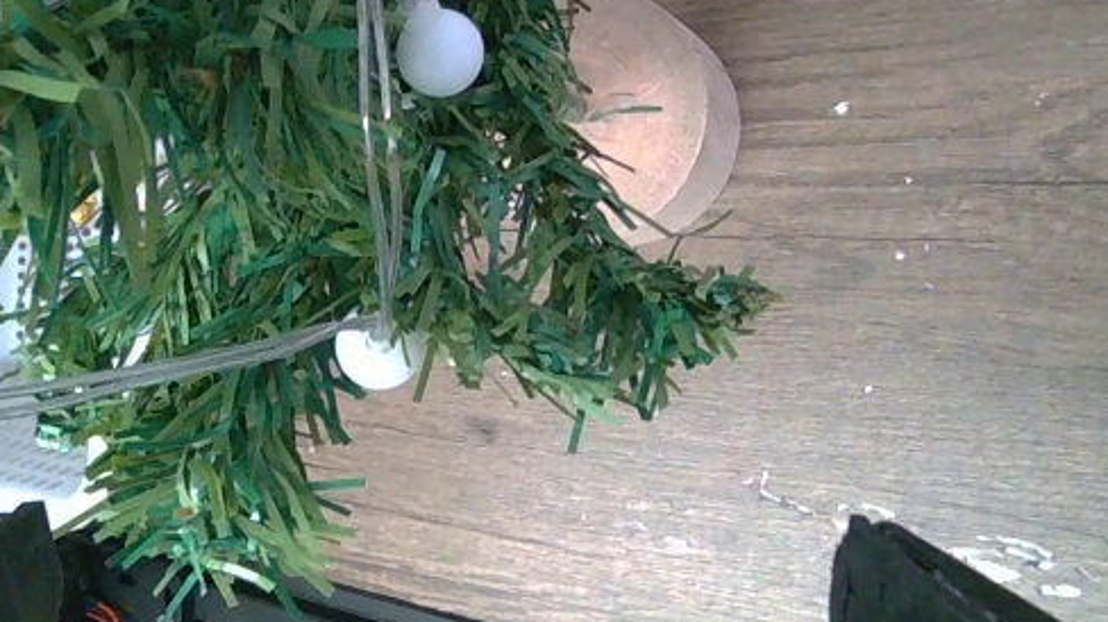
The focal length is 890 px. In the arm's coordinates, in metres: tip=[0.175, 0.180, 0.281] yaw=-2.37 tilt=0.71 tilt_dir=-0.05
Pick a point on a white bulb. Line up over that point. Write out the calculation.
White bulb: pixel (439, 46)
Going straight down, the gripper lands at: (847, 386)
Gap right in the picture ~ -0.034 m
Gap up in the picture ~ 0.074 m
Picture right, in the arm's axes = (cos(yaw), sin(yaw)) = (cos(-2.37), sin(-2.37)) = (-0.717, -0.697)
Picture up, in the arm's axes = (-sin(yaw), cos(yaw)) = (0.697, -0.717)
Move = gap right * picture right + gap up * picture up = -0.034 * (-0.717, -0.697) + 0.074 * (0.697, -0.717) = (0.076, -0.029) m
Target = tip + move = (0.175, 0.180) + (0.076, -0.029) = (0.251, 0.151) m
Distance to move = sqrt(0.076**2 + (-0.029)**2) = 0.081 m
Lined up to begin with (within 0.02 m)? 0.081 >= 0.02, so no
